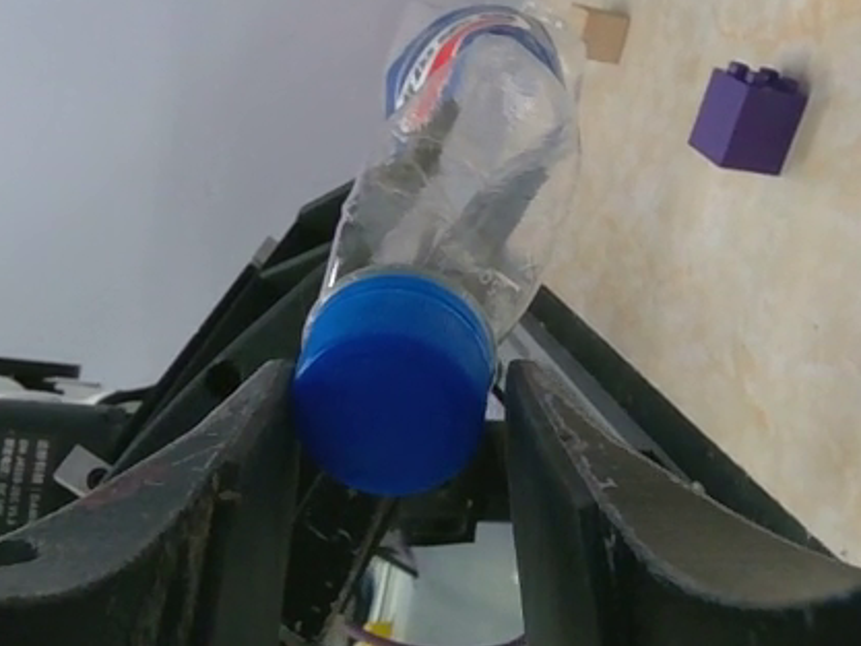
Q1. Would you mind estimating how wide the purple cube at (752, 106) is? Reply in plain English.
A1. About 0.042 meters.

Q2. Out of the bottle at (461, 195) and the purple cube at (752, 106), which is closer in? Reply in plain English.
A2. The bottle sits closer.

